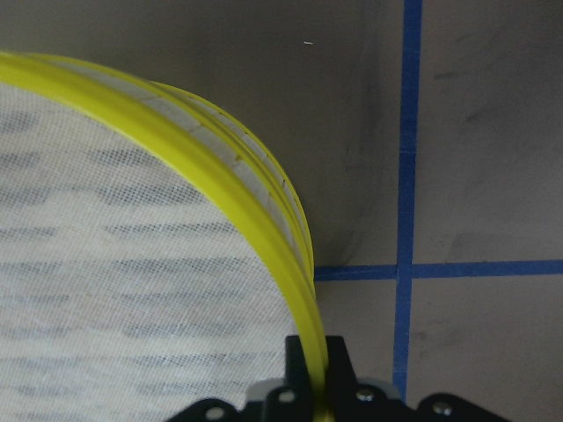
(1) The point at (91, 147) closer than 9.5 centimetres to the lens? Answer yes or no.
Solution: no
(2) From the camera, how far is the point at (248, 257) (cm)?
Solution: roughly 15.7 centimetres
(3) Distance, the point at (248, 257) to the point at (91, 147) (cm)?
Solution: roughly 7.0 centimetres
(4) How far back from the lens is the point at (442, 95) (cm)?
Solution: roughly 23.6 centimetres
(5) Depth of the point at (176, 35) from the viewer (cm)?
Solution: roughly 23.2 centimetres
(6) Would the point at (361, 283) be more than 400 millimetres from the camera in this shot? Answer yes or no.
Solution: no
